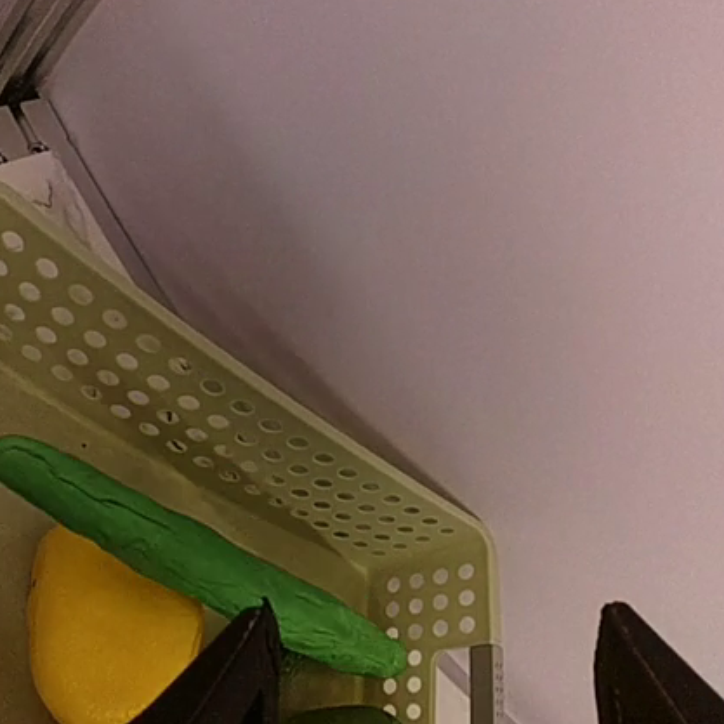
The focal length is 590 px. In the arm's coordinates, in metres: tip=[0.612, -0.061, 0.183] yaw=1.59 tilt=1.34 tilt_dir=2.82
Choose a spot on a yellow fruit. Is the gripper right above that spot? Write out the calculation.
Yellow fruit: at (113, 634)
Going straight down, the gripper lands at: (122, 658)
Gap right in the image: about -0.004 m
Gap up in the image: about 0.007 m
Image right, in the arm's axes = (cos(yaw), sin(yaw)) = (cos(1.59), sin(1.59)) = (-0.019, 1.000)
Image up, in the arm's axes = (-sin(yaw), cos(yaw)) = (-1.000, -0.019)
Move = gap right * image right + gap up * image up = -0.004 * (-0.019, 1.000) + 0.007 * (-1.000, -0.019) = (-0.007, -0.004) m
New position = tip + move = (0.612, -0.061) + (-0.007, -0.004) = (0.605, -0.065) m
Distance to move = sqrt((-0.007)^2 + (-0.004)^2) = 0.008 m
Lined up (within 0.02 m)? 0.008 < 0.02, so yes
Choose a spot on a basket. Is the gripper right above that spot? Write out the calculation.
Basket: at (6, 330)
Going straight down, the gripper lands at: (122, 658)
Gap right in the image: about -0.071 m
Gap up in the image: about 0.100 m
Image right, in the arm's axes = (cos(yaw), sin(yaw)) = (cos(1.59), sin(1.59)) = (-0.019, 1.000)
Image up, in the arm's axes = (-sin(yaw), cos(yaw)) = (-1.000, -0.019)
Move = gap right * image right + gap up * image up = -0.071 * (-0.019, 1.000) + 0.100 * (-1.000, -0.019) = (-0.099, -0.073) m
New position = tip + move = (0.612, -0.061) + (-0.099, -0.073) = (0.513, -0.134) m
Distance to move = sqrt((-0.099)^2 + (-0.073)^2) = 0.123 m
Lined up (within 0.02 m)? 0.123 >= 0.02, so no
